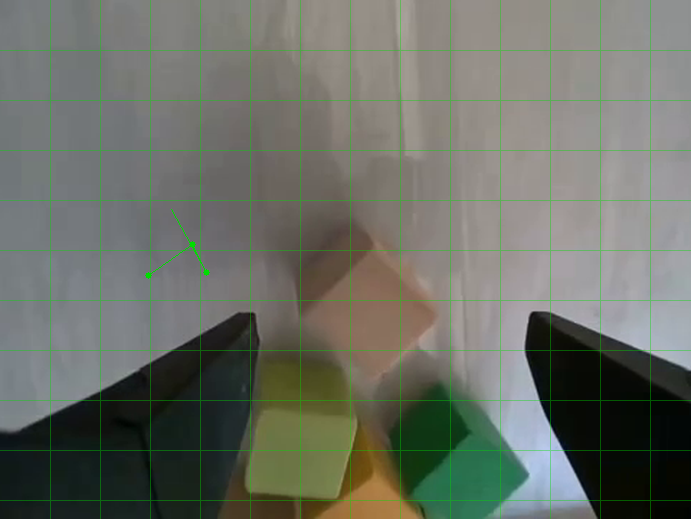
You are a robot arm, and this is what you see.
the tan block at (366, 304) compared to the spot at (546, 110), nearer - the tan block at (366, 304)
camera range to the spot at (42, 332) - 5.9 inches
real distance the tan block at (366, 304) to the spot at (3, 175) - 4.5 inches
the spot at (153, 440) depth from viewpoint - 2.4 inches
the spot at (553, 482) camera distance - 7.8 inches
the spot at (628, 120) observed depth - 6.4 inches
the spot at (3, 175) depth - 5.4 inches
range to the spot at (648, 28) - 6.1 inches
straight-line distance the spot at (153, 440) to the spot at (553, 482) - 7.5 inches
